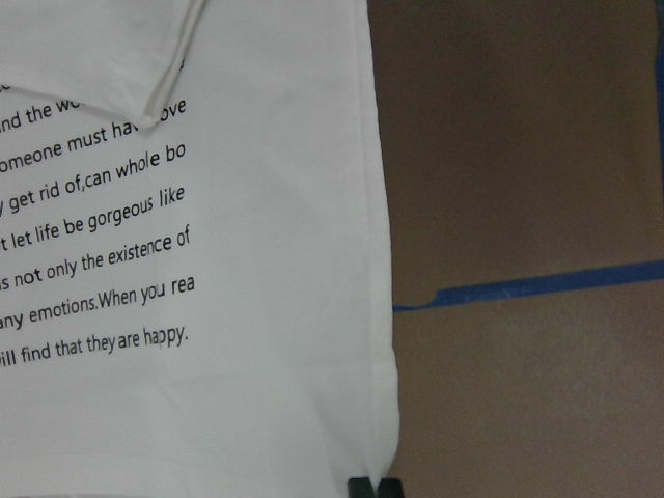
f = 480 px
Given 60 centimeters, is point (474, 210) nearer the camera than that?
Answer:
Yep.
